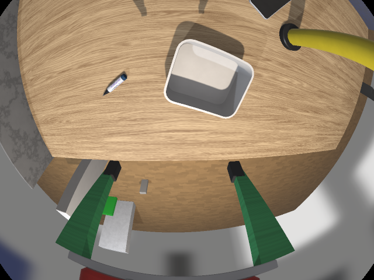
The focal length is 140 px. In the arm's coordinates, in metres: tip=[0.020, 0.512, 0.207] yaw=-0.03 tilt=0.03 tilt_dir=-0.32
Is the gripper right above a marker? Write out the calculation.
Marker: at (116, 84)
Where the gripper would land: (176, 86)
Gap right in the picture ~ -0.167 m
Gap up in the picture ~ 0.021 m
Picture right, in the arm's axes = (cos(yaw), sin(yaw)) = (cos(-0.03), sin(-0.03)) = (1.000, -0.030)
Picture up, in the arm's axes = (-sin(yaw), cos(yaw)) = (0.030, 1.000)
Move = gap right * picture right + gap up * picture up = -0.167 * (1.000, -0.030) + 0.021 * (0.030, 1.000) = (-0.166, 0.026) m
Target = tip + move = (0.020, 0.512) + (-0.166, 0.026) = (-0.146, 0.538) m
Distance to move = sqrt((-0.166)**2 + 0.026**2) = 0.168 m
Lined up (within 0.02 m)? 0.168 >= 0.02, so no
